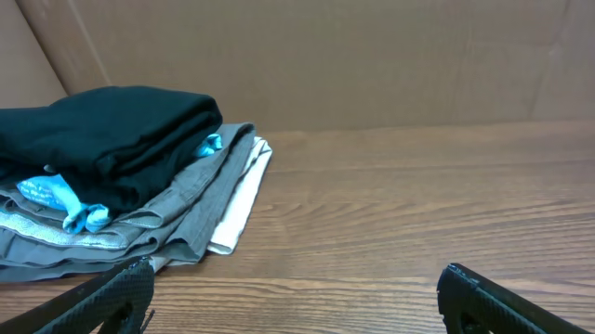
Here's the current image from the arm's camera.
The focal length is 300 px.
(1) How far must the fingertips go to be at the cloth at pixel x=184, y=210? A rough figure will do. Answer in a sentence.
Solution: The Euclidean distance from the gripper fingertips to the cloth at pixel x=184, y=210 is 0.26 meters.
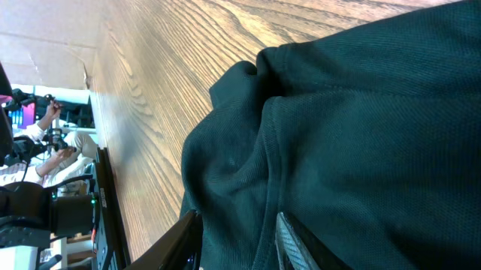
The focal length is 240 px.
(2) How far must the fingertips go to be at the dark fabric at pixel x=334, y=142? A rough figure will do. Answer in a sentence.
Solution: The Euclidean distance from the gripper fingertips to the dark fabric at pixel x=334, y=142 is 0.06 meters.
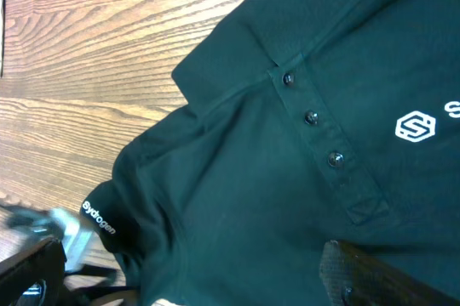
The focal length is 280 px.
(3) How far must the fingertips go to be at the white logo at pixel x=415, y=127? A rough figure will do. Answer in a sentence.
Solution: The Euclidean distance from the gripper fingertips to the white logo at pixel x=415, y=127 is 0.18 meters.
